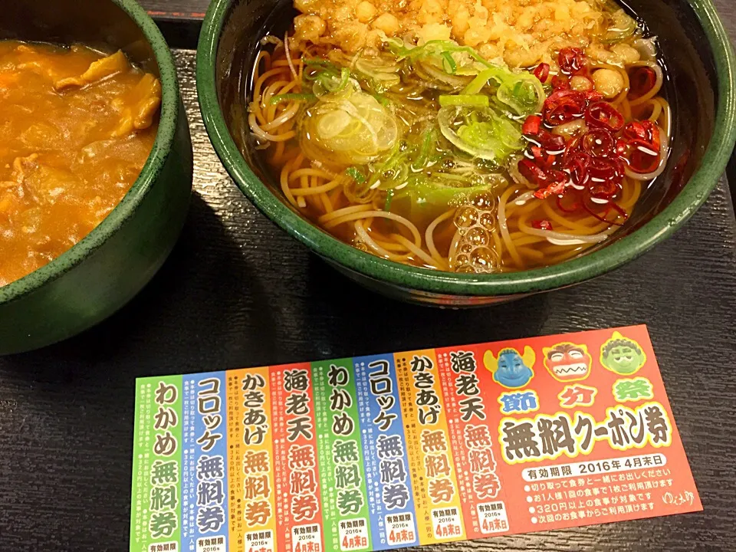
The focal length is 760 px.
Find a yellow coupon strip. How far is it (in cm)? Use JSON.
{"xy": [428, 448], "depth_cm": 26.4}
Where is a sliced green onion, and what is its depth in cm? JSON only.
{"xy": [464, 100], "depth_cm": 27.7}
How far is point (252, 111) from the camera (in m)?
0.284
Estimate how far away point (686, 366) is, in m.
0.281
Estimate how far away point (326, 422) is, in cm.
26.7
